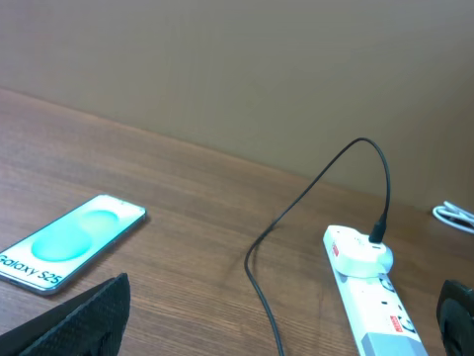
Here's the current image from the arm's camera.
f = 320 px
Query: From the camera's view, which side of the gripper, left or right, is the same side the white plug at column 362, row 257 is on?
Result: Right
Query: To pan the camera from the phone at column 44, row 260 toward the white plug at column 362, row 257, which way should it not turn, right or left?
Result: Left
Query: In a sideways sweep starting at the far right edge of the camera view, does the gripper line up with the phone at column 44, row 260 before or after its current spot?
Result: After
